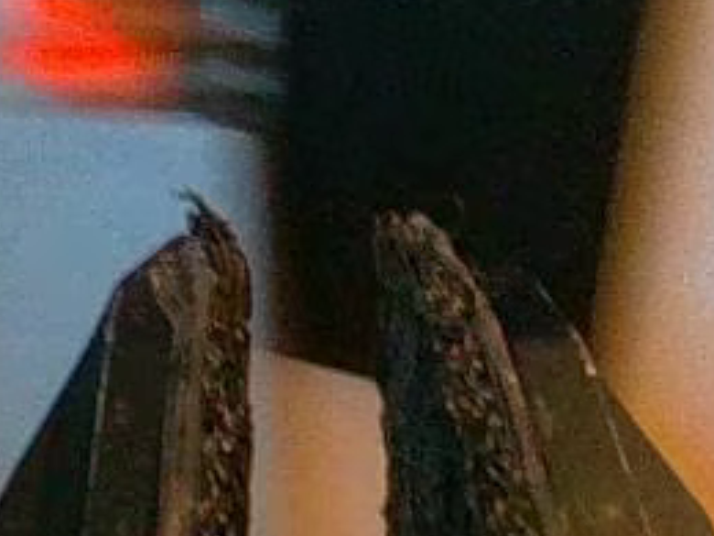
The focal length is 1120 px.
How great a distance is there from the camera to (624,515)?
3.02 inches

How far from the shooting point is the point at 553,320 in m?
0.091

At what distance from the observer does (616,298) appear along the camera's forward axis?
0.447 ft

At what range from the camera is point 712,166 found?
129 millimetres

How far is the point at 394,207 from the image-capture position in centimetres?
13.2

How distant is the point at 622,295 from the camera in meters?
0.136

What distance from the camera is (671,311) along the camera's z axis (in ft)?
0.447
